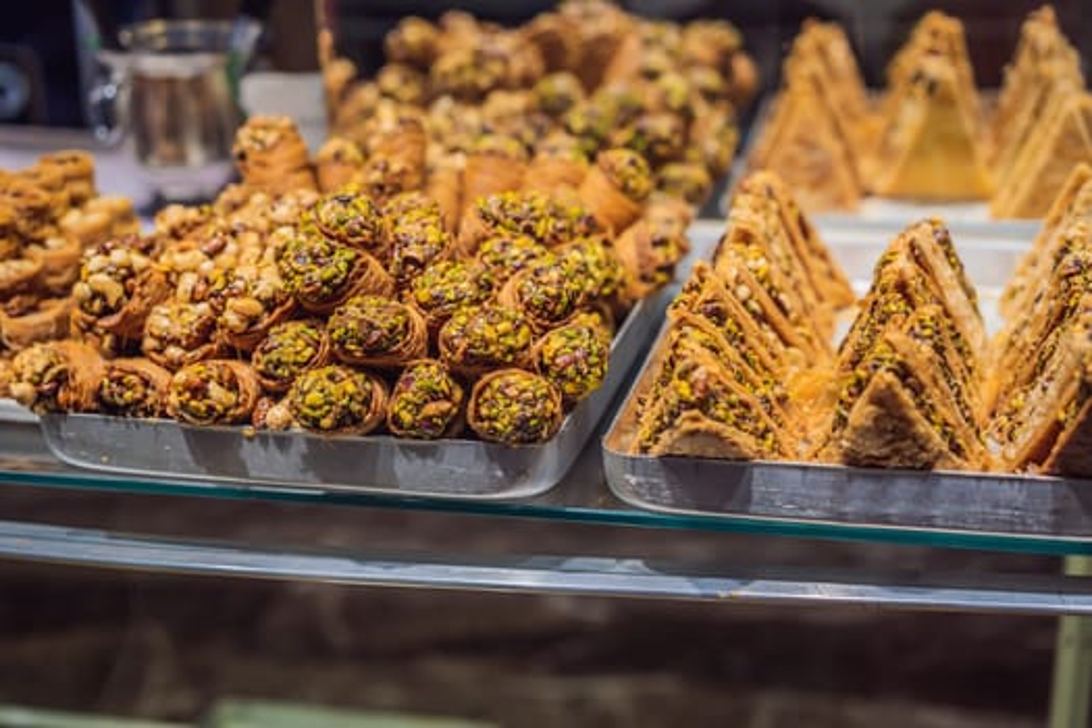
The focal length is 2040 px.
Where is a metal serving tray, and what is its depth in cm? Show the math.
Location: (348, 454)
Edge pixels: (55, 454), (598, 423)
Size in the image = √((598 - 55)² + (454 - 423)²) = 544 px
Real size ≈ 27.0 cm
Distance from the camera = focal length · real size / size in the image = 2040 · 27.0 / 544 = 101.2 cm
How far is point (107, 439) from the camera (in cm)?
104.1
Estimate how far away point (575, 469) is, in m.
1.022
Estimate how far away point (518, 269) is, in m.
1.054
